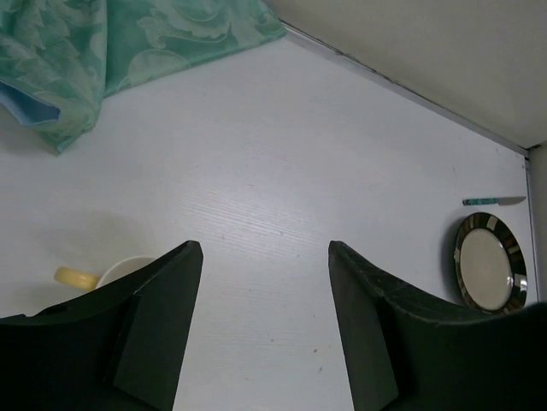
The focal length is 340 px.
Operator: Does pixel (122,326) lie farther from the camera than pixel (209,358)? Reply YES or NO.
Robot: NO.
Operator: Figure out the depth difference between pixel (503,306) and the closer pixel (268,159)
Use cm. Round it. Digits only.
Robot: 16
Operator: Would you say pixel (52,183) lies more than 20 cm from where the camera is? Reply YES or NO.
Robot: YES.
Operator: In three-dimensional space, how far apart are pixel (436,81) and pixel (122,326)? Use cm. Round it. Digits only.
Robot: 76
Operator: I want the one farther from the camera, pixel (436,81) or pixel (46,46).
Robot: pixel (436,81)
